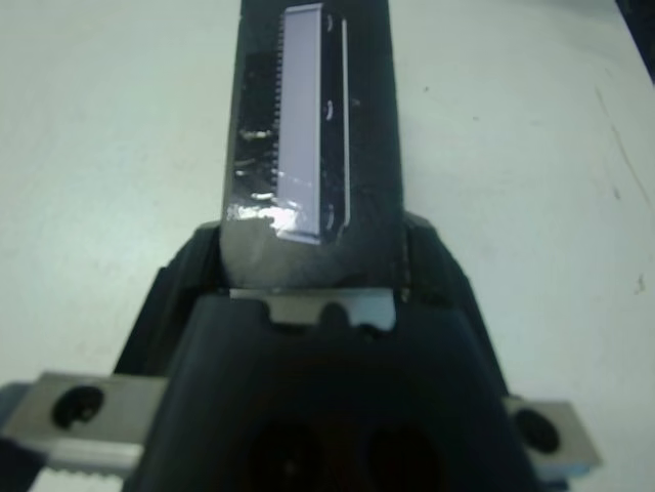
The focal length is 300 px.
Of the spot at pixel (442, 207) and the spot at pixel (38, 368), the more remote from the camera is the spot at pixel (442, 207).
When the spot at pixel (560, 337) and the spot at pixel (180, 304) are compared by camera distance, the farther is the spot at pixel (560, 337).
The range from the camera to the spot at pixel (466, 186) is fourteen centimetres.
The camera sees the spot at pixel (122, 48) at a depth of fourteen centimetres.
